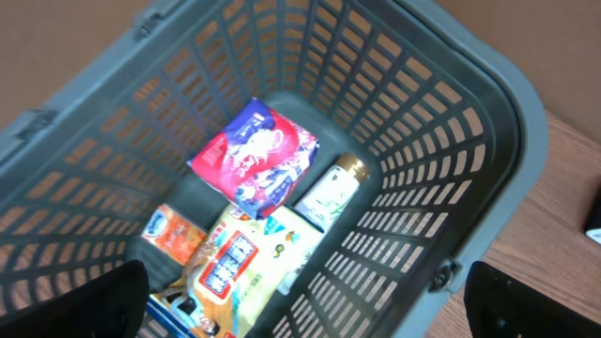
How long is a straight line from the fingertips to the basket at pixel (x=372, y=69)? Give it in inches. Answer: ~11.2 in
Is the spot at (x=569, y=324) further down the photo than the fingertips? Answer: yes
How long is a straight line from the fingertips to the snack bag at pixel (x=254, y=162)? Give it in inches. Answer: ~12.0 in
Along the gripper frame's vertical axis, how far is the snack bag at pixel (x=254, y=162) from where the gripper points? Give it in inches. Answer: down: 3.6 in
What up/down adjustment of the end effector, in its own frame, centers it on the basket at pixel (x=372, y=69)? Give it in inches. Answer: up: 1.0 in
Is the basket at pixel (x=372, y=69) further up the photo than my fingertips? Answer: yes
